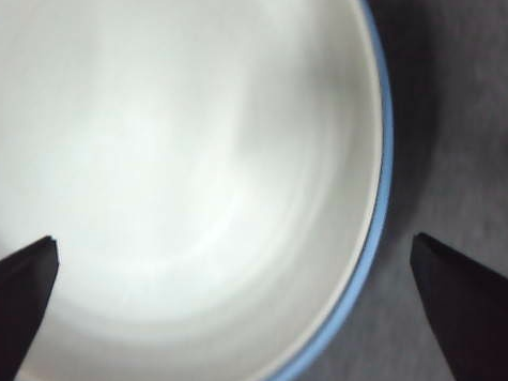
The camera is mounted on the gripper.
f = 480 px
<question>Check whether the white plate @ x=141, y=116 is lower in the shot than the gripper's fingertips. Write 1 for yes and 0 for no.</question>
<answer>0</answer>
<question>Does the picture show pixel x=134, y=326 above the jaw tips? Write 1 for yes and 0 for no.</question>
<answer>0</answer>
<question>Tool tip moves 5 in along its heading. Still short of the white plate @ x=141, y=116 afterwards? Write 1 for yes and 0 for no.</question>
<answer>0</answer>
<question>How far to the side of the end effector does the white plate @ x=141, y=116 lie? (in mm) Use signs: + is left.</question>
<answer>+38</answer>
